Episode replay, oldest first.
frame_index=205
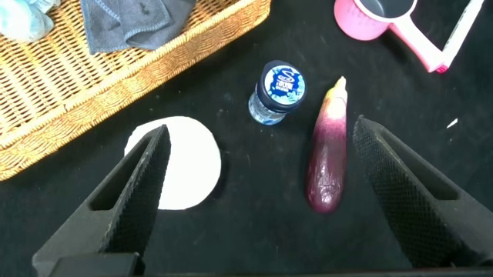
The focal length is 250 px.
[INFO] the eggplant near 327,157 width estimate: 0.036 m
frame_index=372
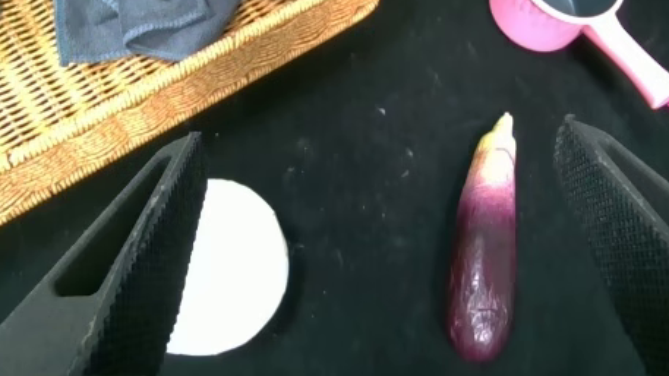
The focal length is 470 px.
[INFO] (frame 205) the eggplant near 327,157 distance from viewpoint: 0.273 m
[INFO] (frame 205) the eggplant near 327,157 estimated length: 0.160 m
